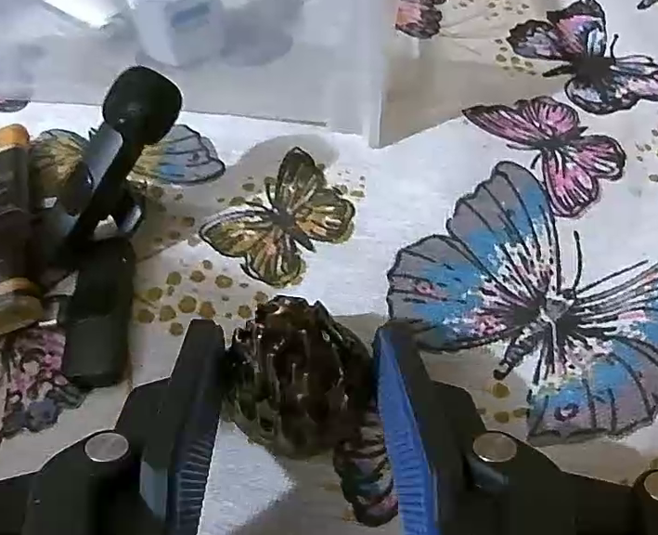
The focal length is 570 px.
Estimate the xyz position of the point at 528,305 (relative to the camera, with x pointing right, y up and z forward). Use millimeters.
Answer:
(51, -10, 141)

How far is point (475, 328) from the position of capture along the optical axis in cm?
13.7

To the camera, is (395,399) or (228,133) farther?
(228,133)

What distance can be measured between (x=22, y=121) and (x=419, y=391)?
0.604 ft

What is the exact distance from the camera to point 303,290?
0.147m

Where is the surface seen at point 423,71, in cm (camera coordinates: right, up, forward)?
(3.6, 7.2, 20.2)

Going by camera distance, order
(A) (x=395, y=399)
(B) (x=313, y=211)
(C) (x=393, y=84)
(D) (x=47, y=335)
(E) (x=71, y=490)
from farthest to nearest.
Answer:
1. (C) (x=393, y=84)
2. (B) (x=313, y=211)
3. (D) (x=47, y=335)
4. (A) (x=395, y=399)
5. (E) (x=71, y=490)

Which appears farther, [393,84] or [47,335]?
[393,84]

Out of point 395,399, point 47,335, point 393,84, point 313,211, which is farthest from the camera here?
point 393,84

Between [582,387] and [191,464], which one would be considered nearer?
[191,464]

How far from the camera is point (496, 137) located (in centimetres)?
17.9

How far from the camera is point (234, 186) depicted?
17.0 cm

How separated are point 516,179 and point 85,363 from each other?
0.431 feet

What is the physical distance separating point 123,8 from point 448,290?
127 mm

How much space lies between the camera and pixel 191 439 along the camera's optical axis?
81 mm

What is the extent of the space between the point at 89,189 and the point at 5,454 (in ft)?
0.238

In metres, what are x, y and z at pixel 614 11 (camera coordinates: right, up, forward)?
(0.135, 0.114, 0.223)

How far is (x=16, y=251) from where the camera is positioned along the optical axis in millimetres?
143

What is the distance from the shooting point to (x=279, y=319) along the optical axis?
115mm

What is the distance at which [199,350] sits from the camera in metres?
0.103

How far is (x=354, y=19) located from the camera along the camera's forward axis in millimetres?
145

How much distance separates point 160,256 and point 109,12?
0.080 metres

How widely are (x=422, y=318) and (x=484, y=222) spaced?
3.7 centimetres
